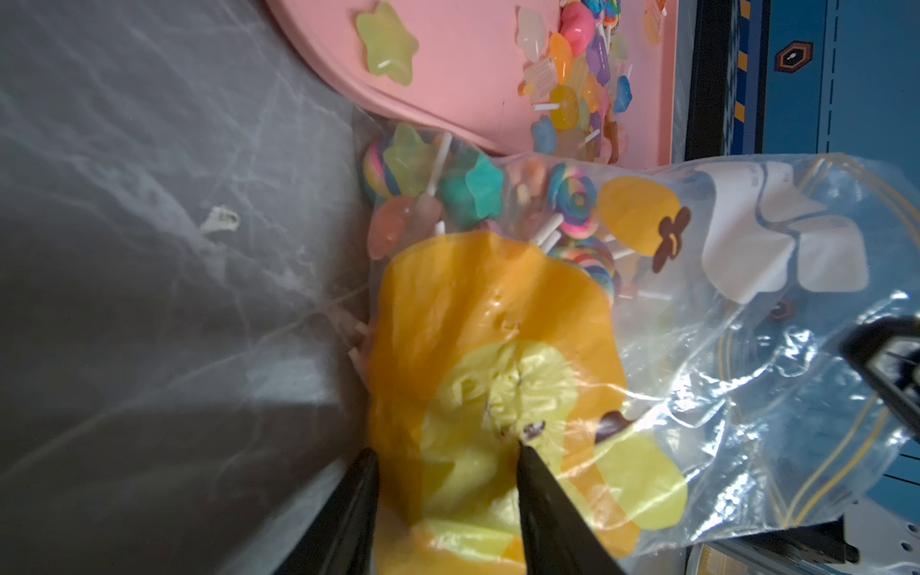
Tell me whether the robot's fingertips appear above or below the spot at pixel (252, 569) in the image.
Above.

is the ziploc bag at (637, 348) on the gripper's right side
Yes.

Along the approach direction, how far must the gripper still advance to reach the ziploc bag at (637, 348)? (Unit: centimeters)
1.8

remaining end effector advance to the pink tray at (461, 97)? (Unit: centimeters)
8.4

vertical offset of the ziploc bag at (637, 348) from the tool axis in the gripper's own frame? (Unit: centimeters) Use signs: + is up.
2.6

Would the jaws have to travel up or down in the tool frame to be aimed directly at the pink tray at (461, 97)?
up

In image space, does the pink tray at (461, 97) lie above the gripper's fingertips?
Yes.

